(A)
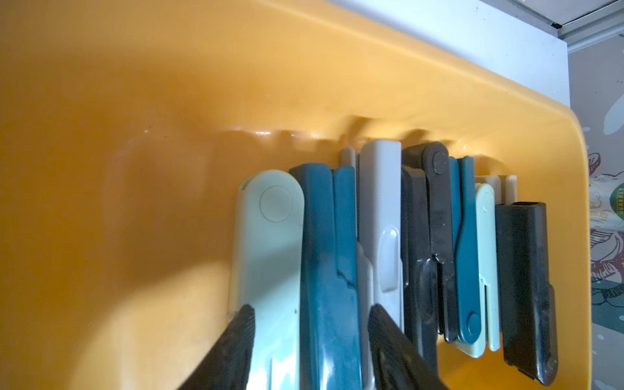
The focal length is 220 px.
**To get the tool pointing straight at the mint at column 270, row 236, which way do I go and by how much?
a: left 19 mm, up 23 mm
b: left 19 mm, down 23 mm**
a: left 19 mm, up 23 mm

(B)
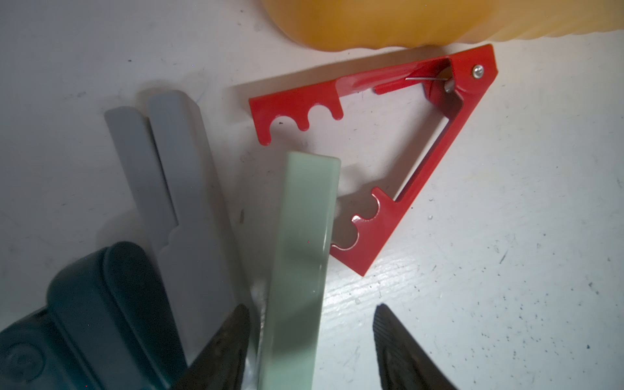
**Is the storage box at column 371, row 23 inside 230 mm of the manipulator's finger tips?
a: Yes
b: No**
a: Yes

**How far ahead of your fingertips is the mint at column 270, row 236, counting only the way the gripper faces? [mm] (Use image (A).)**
21 mm

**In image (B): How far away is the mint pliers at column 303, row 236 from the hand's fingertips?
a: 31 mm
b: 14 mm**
a: 31 mm

